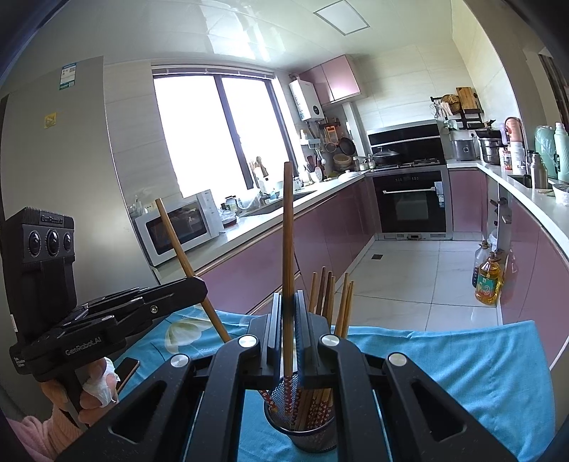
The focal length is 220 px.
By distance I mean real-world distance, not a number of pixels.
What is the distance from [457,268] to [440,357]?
161.4 centimetres

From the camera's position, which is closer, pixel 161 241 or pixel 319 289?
pixel 319 289

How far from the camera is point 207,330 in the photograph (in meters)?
0.488

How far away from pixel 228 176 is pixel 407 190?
1.662m

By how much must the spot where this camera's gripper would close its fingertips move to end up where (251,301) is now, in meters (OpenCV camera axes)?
(-0.168, 0.232, 0.891)

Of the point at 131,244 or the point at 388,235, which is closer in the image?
the point at 131,244

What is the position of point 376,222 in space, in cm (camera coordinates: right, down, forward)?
(99.0, -25.8, 225.0)

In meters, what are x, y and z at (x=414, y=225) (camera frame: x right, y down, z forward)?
(1.330, -0.217, 1.975)

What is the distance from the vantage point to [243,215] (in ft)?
5.074

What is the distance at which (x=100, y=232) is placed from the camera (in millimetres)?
472

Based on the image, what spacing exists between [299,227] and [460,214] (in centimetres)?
162.8

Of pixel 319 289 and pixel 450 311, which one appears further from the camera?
pixel 450 311

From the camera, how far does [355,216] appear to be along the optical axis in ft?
6.437

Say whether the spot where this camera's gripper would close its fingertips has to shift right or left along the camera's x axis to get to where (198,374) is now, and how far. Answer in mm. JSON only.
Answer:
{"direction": "left", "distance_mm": 32}

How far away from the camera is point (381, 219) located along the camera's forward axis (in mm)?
2191

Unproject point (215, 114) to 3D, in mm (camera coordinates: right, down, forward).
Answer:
(-603, -1127, 1561)

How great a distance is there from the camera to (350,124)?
90.92 inches

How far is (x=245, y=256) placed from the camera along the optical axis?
3.273ft

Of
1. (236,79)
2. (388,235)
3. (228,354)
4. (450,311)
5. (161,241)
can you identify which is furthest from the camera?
(388,235)

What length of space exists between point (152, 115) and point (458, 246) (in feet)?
9.025

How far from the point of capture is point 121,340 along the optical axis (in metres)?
0.082

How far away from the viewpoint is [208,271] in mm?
852

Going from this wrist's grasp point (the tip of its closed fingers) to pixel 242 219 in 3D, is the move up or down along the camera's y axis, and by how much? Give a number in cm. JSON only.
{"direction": "up", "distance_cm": 21.0}

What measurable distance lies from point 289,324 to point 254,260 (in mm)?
942

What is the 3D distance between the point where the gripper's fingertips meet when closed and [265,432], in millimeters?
241

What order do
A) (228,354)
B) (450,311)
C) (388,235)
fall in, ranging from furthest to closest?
(388,235)
(450,311)
(228,354)

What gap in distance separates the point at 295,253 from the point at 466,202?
1.709m
